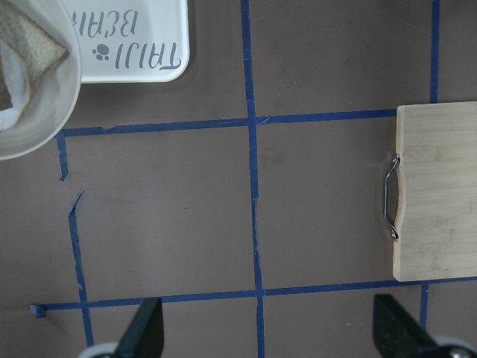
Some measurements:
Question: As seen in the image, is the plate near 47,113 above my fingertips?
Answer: Yes.

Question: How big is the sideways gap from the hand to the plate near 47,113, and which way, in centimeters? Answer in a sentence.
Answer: The lateral move that lines the hand up with the plate near 47,113 is 20cm left.

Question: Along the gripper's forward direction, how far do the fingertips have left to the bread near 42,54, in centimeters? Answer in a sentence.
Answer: Ignoring sideways offset, the bread near 42,54 is ahead of the fingertips along the gripper's axis by 18cm.

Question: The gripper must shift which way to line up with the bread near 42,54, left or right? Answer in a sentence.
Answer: Relative to the end effector, the bread near 42,54 falls on the left.

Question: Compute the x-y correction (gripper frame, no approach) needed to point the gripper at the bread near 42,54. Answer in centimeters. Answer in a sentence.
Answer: The sideways and vertical offset from the gripper's axis to the bread near 42,54 is 20cm left and 15cm up.

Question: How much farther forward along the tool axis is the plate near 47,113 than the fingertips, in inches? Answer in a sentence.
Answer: Measured along the approach axis, the fingertips are short of the plate near 47,113 by 7in.

